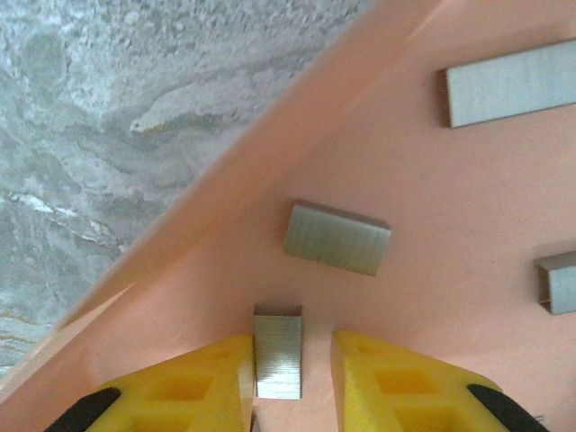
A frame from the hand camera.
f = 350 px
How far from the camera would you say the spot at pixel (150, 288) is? Approx. 3.7 inches.
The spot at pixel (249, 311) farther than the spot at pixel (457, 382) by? Approx. 1.2 inches.
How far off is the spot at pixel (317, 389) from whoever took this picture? Approx. 4.0 inches.
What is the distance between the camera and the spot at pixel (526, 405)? Approx. 3.9 inches.
